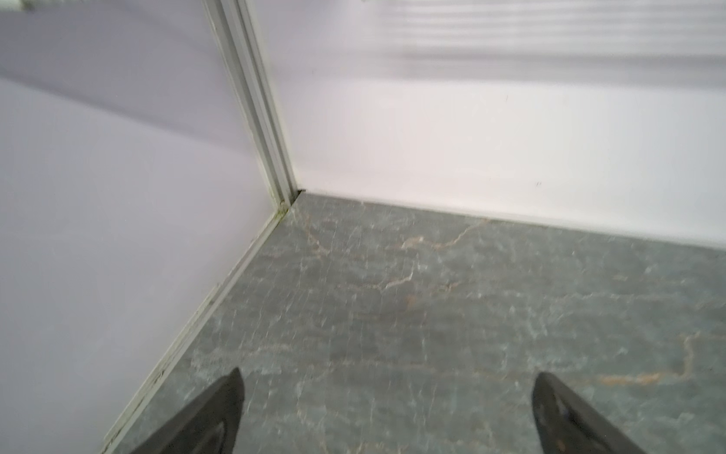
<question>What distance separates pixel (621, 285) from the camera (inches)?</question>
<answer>~12.4 in</answer>
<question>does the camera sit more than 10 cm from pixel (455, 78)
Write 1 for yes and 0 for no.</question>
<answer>1</answer>
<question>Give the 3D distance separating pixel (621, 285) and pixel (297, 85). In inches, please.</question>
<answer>~18.4 in</answer>
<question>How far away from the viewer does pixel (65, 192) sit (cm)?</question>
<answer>~24.4 cm</answer>
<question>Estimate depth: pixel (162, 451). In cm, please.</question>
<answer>~6.8 cm</answer>
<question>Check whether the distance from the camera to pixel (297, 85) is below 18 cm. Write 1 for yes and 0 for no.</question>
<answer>0</answer>
